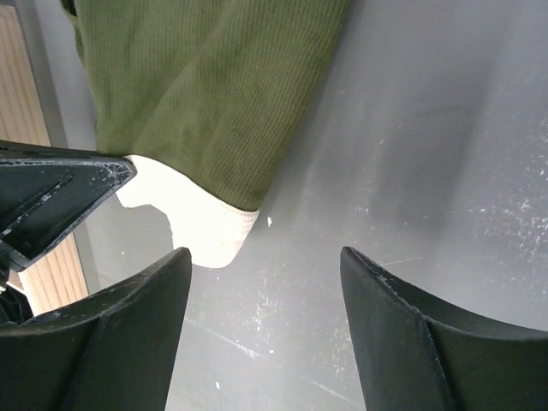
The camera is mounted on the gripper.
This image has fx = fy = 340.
Q1. Say how far the point at 211,205 is from the point at 231,122. Give it in cm. Number only.
A1. 4.3

Q2. Looking at this photo, what's the depth of the point at 231,122 in cm? Number only.
A2. 15.9

Q3. Which has the lower depth value, the point at 158,98 or the point at 83,360?
A3. point at 83,360

Q4. closer to camera: the point at 422,174 or the point at 211,205?
A4. point at 422,174

Q5. In three-dimensional space, how far apart are the point at 240,120 and the point at 422,174 in cm? Number only.
A5. 8.6

Q6. what depth is the point at 240,120 at
Give it in cm. Number only.
A6. 15.8

Q7. How far from the point at 158,98 is the point at 236,234 in cm? Number only.
A7. 8.5

Q8. Estimate the distance from the camera to the point at 236,234. Give it in cm. Number only.
A8. 17.3

